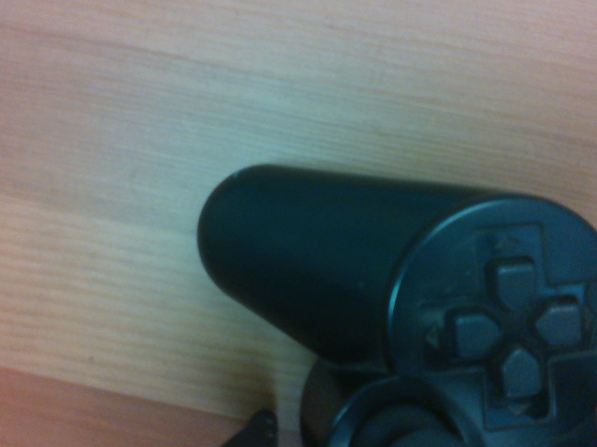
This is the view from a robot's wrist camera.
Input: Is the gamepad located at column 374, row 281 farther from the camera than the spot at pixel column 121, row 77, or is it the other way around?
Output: spot at pixel column 121, row 77
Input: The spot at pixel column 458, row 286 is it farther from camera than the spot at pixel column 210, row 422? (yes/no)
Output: no
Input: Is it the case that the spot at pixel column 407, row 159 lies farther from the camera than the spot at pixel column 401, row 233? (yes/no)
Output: yes
